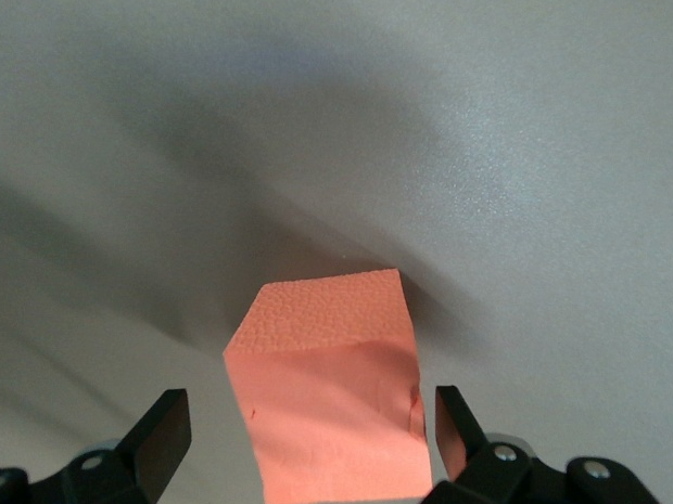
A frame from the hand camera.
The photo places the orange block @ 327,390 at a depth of 13.2 cm.
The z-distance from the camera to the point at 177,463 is 13.9 cm.
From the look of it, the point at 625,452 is 20.1 cm from the camera.
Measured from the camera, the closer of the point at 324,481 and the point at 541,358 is the point at 324,481.
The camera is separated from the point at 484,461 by 10.6 cm.
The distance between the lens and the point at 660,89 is 15.6 cm.
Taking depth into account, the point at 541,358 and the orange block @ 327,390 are 11.3 cm apart.
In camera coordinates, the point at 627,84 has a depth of 15.6 cm.
